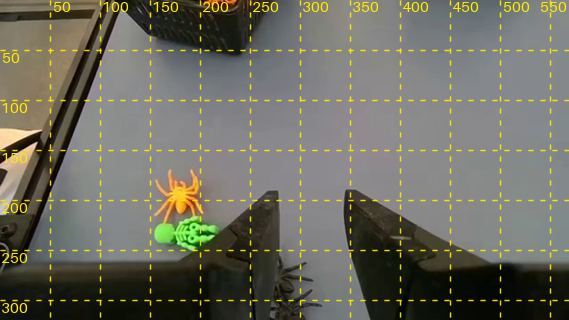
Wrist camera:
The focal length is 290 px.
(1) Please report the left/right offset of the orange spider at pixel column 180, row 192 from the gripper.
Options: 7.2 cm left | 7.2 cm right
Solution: 7.2 cm left
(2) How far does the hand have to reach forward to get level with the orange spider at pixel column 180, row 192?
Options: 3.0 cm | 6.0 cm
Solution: 6.0 cm
